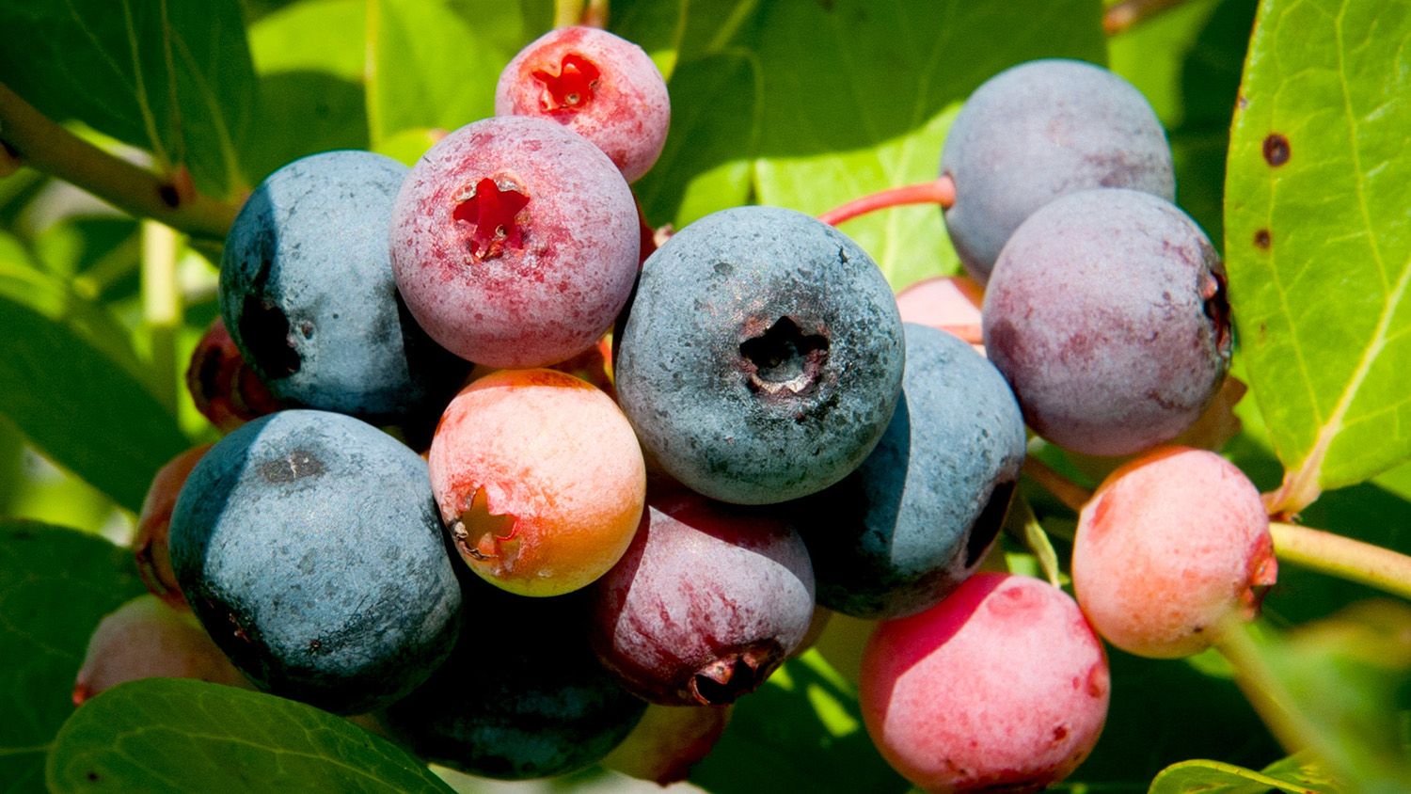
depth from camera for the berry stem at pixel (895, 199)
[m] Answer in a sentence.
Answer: The berry stem at pixel (895, 199) lies at roughly 0.114 m from the camera.
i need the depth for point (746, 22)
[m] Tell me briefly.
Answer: Point (746, 22) is at a depth of 0.133 m.
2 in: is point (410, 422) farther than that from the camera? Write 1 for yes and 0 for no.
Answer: 1
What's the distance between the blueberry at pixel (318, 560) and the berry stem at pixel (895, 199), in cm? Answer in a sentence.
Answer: Measured point to point, the blueberry at pixel (318, 560) and the berry stem at pixel (895, 199) are 4.5 cm apart.
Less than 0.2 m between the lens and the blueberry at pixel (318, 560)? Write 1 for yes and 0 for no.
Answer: 1
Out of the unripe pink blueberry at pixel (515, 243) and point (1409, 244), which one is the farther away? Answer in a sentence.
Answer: Of the unripe pink blueberry at pixel (515, 243) and point (1409, 244), the more remote from the camera is point (1409, 244).
